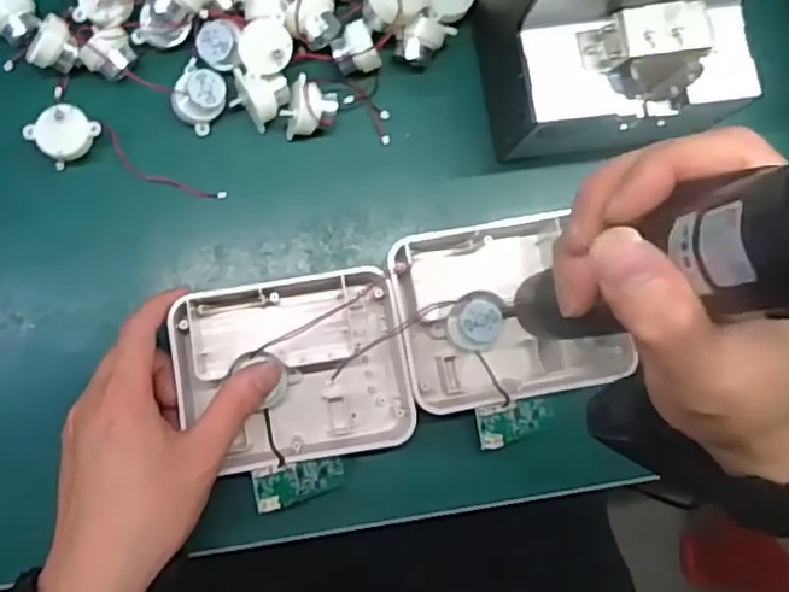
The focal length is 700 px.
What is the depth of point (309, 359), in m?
0.39
